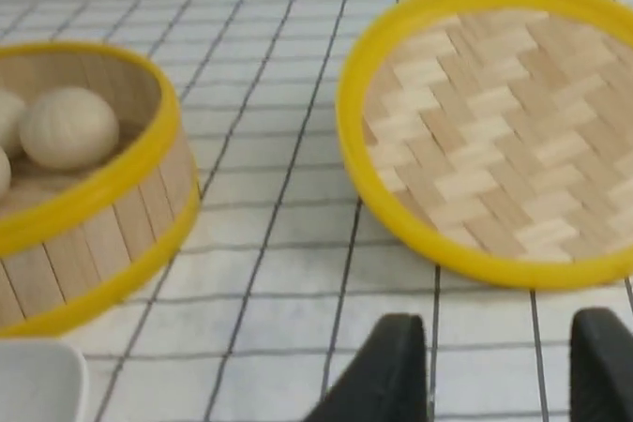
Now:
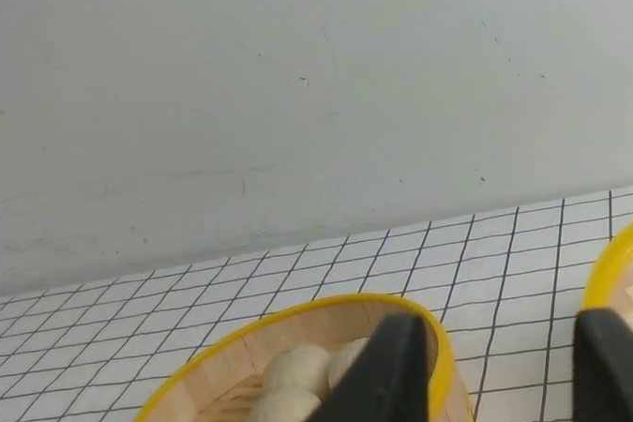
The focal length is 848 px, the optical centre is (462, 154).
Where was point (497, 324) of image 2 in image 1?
[247, 106]
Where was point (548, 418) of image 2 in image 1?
[286, 201]
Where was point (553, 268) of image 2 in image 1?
[323, 58]
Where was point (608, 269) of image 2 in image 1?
[375, 43]
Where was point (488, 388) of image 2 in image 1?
[224, 167]
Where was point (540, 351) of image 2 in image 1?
[291, 136]
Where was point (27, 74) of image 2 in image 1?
out of view
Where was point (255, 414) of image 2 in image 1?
out of view
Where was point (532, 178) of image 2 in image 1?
out of view
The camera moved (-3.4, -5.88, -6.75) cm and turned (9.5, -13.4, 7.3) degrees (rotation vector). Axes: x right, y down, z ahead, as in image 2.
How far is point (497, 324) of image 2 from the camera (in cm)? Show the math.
Same point in image 1: (247, 106)
Lens distortion: small
Corrected for the turn = (247, 106) rotated by (-9.5, 13.4, -7.3) degrees = (454, 261)
Disparity in y = 261 - 324 = -63 px
Pixels from centre = 261 - 154 = 107 px
Depth = (focal length · move down - pixels from centre · move ahead) / disparity = (848 · (-5.88) - 107 · (-6.75)) / (-63) = (-4986.24 - (-722.25)) / (-63) = -4263.99 / (-63) = 67.7 cm
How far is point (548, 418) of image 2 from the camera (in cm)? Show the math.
Same point in image 1: (286, 201)
Lens distortion: small
Corrected for the turn = (286, 201) rotated by (-9.5, 13.4, -7.3) degrees = (501, 352)
Disparity in y = 352 - 418 = -66 px
Pixels from centre = 352 - 154 = 198 px
Depth = (focal length · move down - pixels from centre · move ahead) / disparity = (848 · (-5.88) - 198 · (-6.75)) / (-66) = (-4986.24 - (-1336.5)) / (-66) = -3649.74 / (-66) = 55.3 cm
